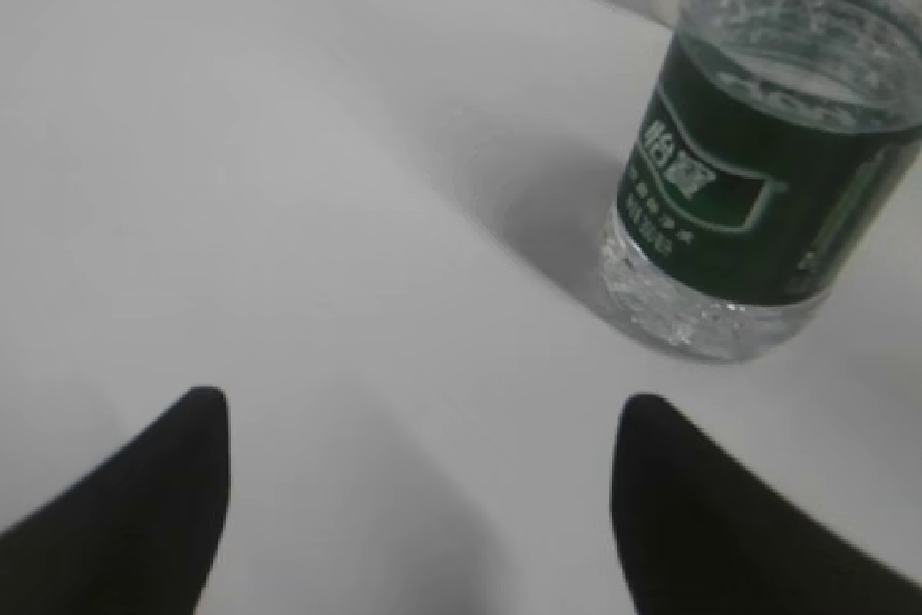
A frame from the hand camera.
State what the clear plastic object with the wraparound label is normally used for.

It is normally used to hold drinking water.

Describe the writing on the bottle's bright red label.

The label is green rather than red, and it has white Chinese characters on it.

From the tips of the fingers, how far forward along the approach axis is the bottle near (748, 184) (centimetres)? Round it.

around 5 centimeters

What move in the plane normal to the approach direction makes the tool tip face the bottle near (748, 184) head-on (centimetres)? Round it.

right 6 centimeters, then up 3 centimeters

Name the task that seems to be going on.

Picking up a bottle

